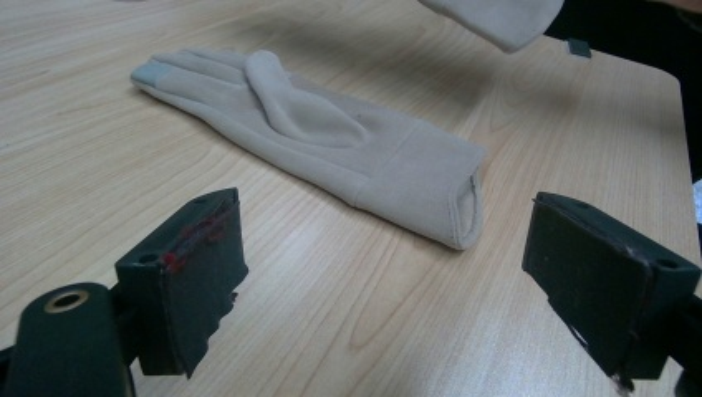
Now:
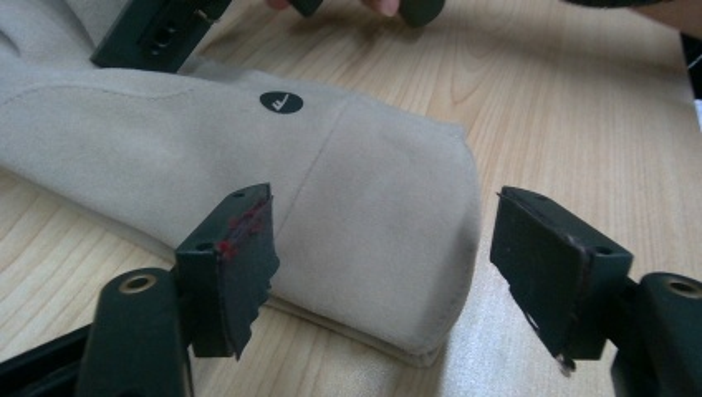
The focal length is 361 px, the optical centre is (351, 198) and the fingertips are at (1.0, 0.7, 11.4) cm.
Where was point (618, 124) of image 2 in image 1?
[618, 155]
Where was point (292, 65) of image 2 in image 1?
[381, 98]
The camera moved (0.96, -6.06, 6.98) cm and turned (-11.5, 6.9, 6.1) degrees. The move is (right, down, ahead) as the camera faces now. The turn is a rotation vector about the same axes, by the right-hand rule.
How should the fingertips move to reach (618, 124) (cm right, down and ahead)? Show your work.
Match in image 1: (618, 155)
Lens distortion: small
Without the rotation = (618, 155) rotated by (11.5, -6.9, -6.1) degrees = (558, 59)
Parallax in y = 59 - 124 = -65 px
Pixels from centre = 59 - 198 = -139 px
Depth = (focal length * move down - pixels from centre * move ahead) / parallax = (361 * (-6.06) - (-139) * 6.98) / (-65) = (-2187.66 - (-970.22)) / (-65) = -1217.44 / (-65) = 18.7 cm
Right of the camera ≈ 14.0 cm
Down from the camera ≈ -3.9 cm
From the fingertips = (right, down, depth) - fingertips = (14.0, -3.9, 18.7) - (1.0, 0.7, 11.4) = (13.0, -4.6, 7.3) cm
Would the fingertips close on that exact spot? no
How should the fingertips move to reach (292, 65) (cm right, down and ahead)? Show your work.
Match in image 1: (381, 98)
Lens distortion: small
Without the rotation = (381, 98) rotated by (11.5, -6.9, -6.1) degrees = (322, 14)
Parallax in y = 14 - 65 = -51 px
Pixels from centre = 14 - 198 = -184 px
Depth = (focal length * move down - pixels from centre * move ahead) / parallax = (361 * (-6.06) - (-184) * 6.98) / (-51) = (-2187.66 - (-1284.32)) / (-51) = -903.34 / (-51) = 17.7 cm
Right of the camera = (x - centre x) * depth / focal length = (292 - 351) * 17.7 / 361 = -2.9 cm
Down from the camera = (y - centre y) * depth / focal length = (65 - 198) * 17.7 / 361 = -6.5 cm
From the fingertips = (right, down, depth) - fingertips = (-2.9, -6.5, 17.7) - (1.0, 0.7, 11.4) = (-3.9, -7.2, 6.3) cm
Would the fingertips close on that exact spot? no
